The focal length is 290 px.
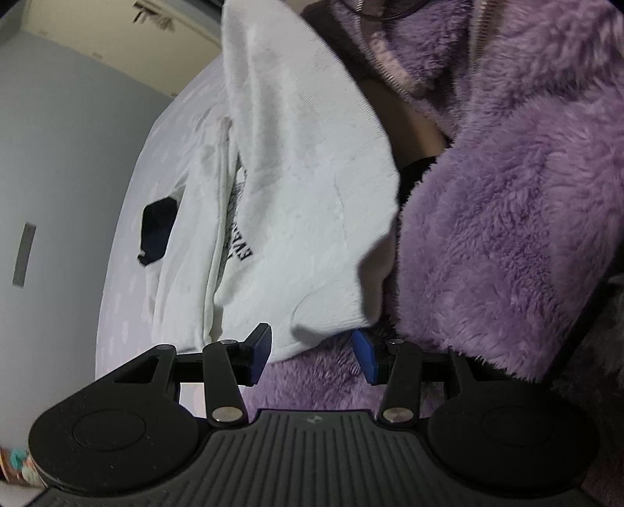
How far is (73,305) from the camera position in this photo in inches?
59.27

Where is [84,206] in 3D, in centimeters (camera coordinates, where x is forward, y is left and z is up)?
(160.4, 167.2, 40.1)

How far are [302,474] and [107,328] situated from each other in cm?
117.8

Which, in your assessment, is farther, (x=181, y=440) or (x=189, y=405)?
(x=189, y=405)

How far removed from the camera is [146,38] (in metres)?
1.49

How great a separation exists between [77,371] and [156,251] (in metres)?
1.86

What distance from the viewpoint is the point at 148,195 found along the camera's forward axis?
2.807 ft

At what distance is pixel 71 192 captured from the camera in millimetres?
1513

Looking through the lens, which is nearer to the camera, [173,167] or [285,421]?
[285,421]

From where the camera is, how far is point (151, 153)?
3.456ft

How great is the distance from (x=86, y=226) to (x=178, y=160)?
60.68 inches

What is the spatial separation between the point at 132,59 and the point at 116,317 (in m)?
2.33

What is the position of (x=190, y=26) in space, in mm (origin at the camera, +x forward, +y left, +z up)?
(1429, 890, 1683)

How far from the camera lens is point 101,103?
5.323ft

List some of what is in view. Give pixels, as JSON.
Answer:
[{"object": "light grey printed sweatshirt", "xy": [304, 176]}, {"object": "purple fleece jacket", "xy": [507, 234]}]

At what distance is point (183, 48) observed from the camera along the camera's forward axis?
5.427ft

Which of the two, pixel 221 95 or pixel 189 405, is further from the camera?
pixel 221 95

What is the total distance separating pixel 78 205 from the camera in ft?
5.12
